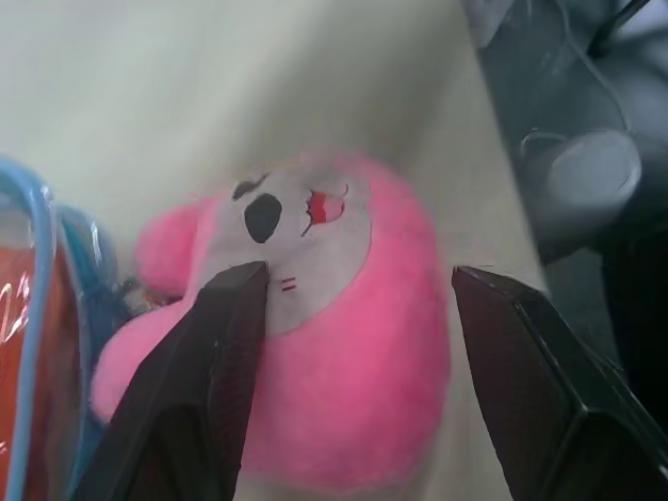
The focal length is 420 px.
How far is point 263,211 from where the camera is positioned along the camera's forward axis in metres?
0.121

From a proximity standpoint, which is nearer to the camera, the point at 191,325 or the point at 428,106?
the point at 191,325

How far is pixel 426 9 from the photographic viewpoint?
216 millimetres

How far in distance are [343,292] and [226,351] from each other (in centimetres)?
3.2

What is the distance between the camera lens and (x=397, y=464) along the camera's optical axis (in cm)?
8.4

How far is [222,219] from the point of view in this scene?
0.127 m

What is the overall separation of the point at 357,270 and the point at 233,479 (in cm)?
4.7

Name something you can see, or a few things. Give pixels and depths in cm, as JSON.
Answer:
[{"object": "charm", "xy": [334, 345], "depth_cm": 8.8}]

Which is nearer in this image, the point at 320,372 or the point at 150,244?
the point at 320,372

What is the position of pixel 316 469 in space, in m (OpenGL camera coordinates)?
(-0.003, -0.045, -0.085)

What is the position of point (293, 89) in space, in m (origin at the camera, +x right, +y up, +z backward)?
(-0.019, 0.075, -0.195)

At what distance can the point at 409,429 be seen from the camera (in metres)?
0.085

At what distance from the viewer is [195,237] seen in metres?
0.133

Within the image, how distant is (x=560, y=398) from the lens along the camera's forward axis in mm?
60

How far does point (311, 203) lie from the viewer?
0.112 meters

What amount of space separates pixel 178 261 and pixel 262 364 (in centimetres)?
5.7

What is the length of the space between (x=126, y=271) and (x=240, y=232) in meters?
0.053

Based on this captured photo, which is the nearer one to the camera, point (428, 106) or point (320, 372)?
point (320, 372)
